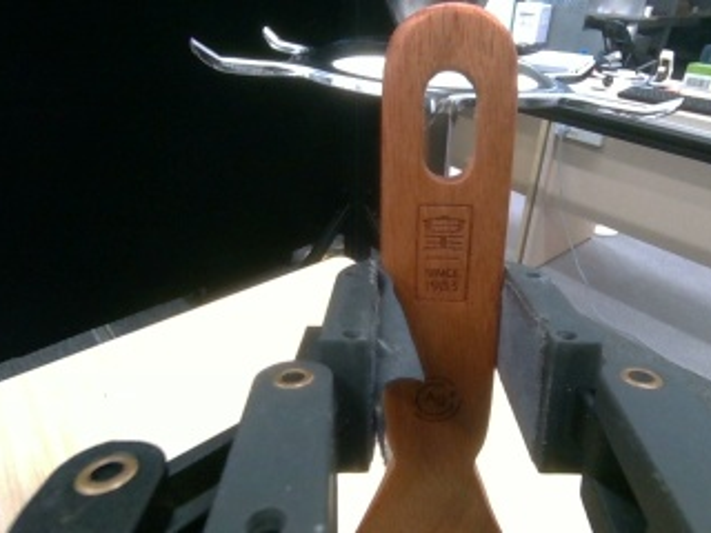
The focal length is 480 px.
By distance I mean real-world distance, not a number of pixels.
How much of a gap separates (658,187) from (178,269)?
147.2 cm

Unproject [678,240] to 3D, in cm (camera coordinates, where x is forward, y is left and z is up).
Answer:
(152.0, -107.7, 8.5)

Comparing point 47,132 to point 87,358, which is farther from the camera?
point 47,132

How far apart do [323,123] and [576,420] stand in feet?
4.125

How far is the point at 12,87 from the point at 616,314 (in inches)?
77.08

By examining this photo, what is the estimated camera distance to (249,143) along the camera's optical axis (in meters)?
1.134

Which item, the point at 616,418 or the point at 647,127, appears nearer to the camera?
the point at 616,418

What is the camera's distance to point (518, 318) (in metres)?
0.086

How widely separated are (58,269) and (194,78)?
0.451m

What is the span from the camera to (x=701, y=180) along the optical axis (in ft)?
4.621

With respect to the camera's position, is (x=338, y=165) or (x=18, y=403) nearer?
(x=18, y=403)

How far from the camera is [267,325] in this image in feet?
2.146

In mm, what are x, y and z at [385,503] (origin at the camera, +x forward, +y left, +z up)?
(109, -7, -54)

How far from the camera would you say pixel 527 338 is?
0.081 m

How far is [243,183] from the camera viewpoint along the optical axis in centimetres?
116.2

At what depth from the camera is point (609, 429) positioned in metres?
0.064

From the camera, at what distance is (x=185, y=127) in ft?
3.323
